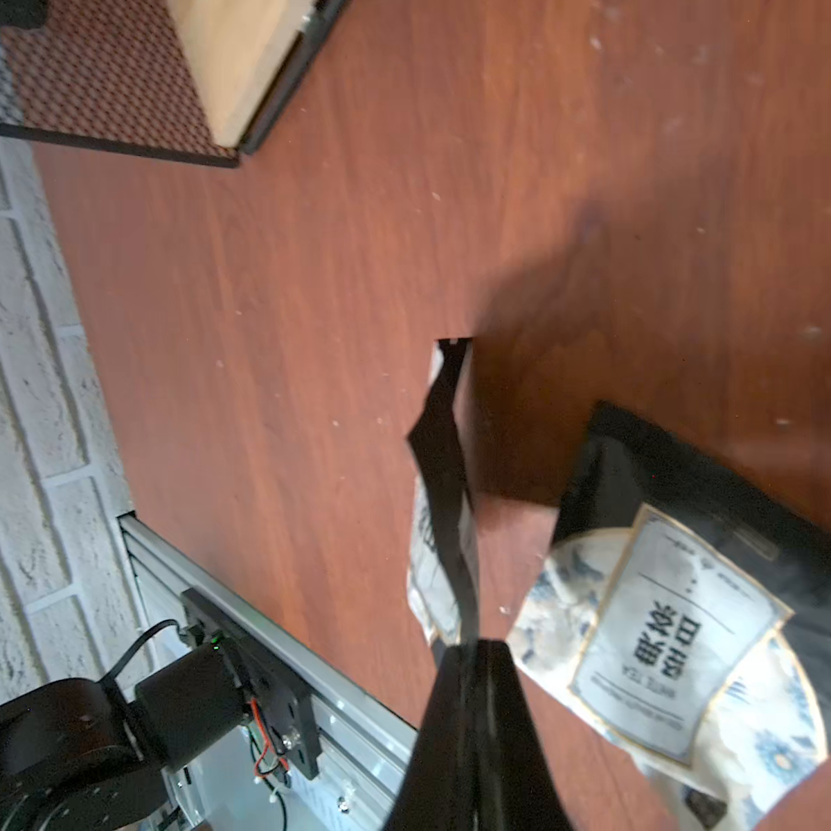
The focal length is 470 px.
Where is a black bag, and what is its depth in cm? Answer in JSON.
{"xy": [699, 619], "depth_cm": 11.0}
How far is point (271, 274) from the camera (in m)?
0.21
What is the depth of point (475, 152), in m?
0.13
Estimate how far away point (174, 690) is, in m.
0.32
